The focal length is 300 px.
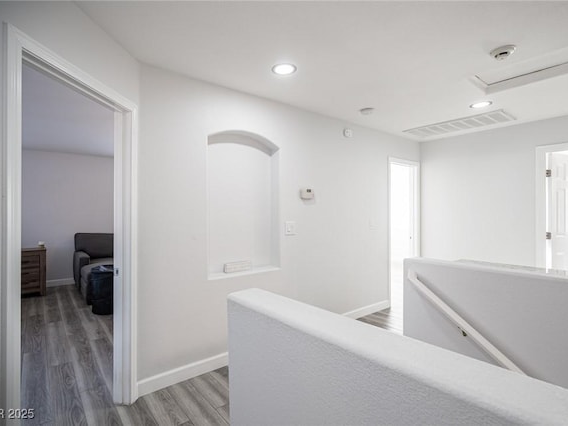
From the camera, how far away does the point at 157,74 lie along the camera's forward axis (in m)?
2.37

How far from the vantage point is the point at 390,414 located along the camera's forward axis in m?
0.73

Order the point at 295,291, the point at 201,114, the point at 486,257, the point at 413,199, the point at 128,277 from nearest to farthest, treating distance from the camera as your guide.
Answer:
the point at 128,277 → the point at 201,114 → the point at 295,291 → the point at 486,257 → the point at 413,199

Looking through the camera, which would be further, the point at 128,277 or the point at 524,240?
the point at 524,240

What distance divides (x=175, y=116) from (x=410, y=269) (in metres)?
2.23

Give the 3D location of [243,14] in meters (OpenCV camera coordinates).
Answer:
(-0.22, -1.11, 1.71)

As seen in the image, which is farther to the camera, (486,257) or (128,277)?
(486,257)

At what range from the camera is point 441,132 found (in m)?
4.07

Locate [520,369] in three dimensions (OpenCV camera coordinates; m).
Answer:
(1.46, 0.97, 1.81)

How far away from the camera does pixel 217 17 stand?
5.70 ft

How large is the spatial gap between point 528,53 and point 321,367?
252 cm

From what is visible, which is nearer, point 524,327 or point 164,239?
point 524,327

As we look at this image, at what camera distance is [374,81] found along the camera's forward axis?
8.39 feet

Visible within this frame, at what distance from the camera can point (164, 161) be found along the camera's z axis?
2391 millimetres

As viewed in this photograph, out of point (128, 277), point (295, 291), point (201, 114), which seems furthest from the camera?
point (295, 291)

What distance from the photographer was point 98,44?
1.85m

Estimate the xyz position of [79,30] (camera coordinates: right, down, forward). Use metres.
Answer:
(-1.10, -0.99, 1.70)

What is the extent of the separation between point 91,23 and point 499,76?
3052mm

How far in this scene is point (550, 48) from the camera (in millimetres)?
1976

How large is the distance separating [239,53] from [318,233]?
199 centimetres

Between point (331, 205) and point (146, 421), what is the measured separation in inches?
101

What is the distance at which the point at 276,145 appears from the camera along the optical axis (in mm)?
3075

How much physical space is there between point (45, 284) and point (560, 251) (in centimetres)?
747
